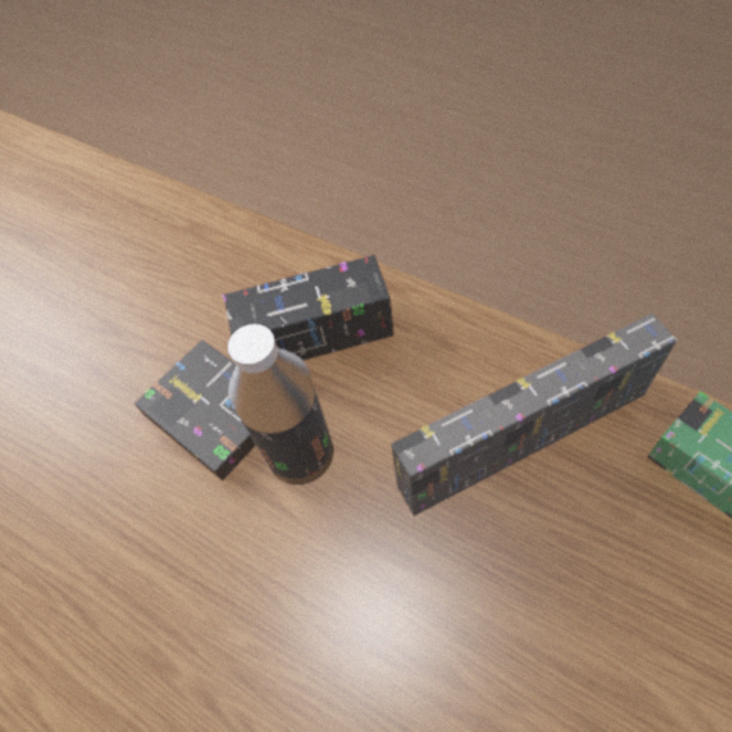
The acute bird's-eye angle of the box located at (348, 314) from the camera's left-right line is 15°.
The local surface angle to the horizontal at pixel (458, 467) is 90°.
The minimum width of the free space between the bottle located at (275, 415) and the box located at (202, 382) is 7 mm.
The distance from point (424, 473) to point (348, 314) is 182 mm.
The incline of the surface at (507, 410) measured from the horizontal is 0°.
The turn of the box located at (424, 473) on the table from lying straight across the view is 26°.
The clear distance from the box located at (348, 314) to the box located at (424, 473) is 140 mm.
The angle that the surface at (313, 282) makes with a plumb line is 90°.
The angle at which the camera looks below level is 58°.
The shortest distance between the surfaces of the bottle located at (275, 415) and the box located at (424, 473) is 63 mm.
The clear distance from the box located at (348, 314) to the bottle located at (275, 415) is 64 mm.
